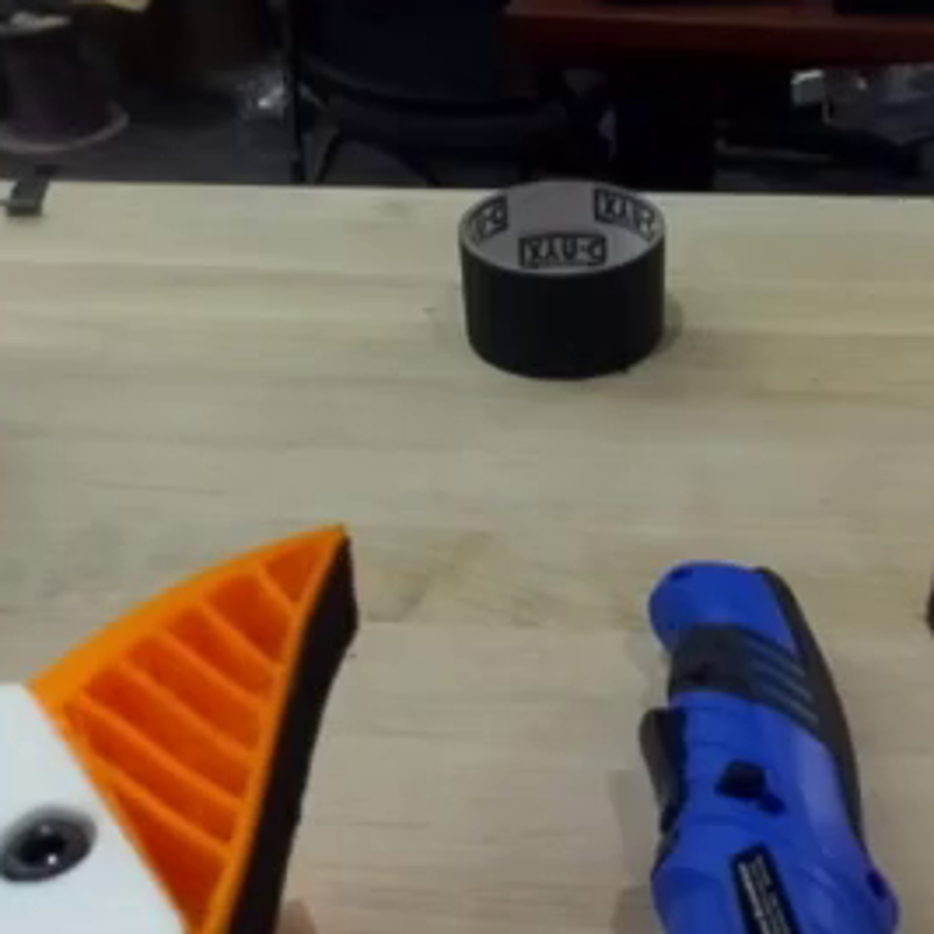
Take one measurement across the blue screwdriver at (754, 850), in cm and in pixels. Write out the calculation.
Actual span ≈ 5.0 cm
Edge pixels: (656, 857), (865, 843)
Span in the image = sqrt((865 - 656)^2 + (857 - 843)^2) = 209 px
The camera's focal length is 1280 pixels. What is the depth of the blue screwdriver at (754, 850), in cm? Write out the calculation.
Distance = focal length * actual span / span in the image = 1280 * 5.0 / 209 = 30.6 cm
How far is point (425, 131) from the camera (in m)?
1.890
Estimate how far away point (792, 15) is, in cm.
121.6
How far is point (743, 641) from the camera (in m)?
0.349
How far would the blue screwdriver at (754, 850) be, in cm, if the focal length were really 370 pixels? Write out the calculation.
Distance = focal length * actual span / span in the image = 370 * 5.0 / 209 = 8.9 cm
